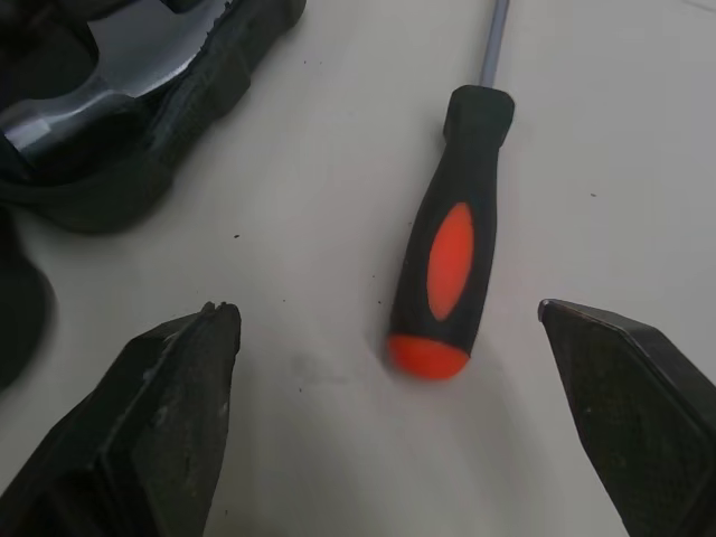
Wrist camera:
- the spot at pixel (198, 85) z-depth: 13.5 centimeters
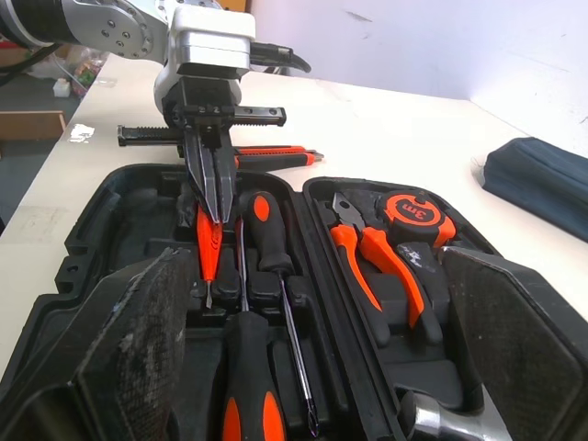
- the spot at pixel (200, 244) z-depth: 22.6 centimeters
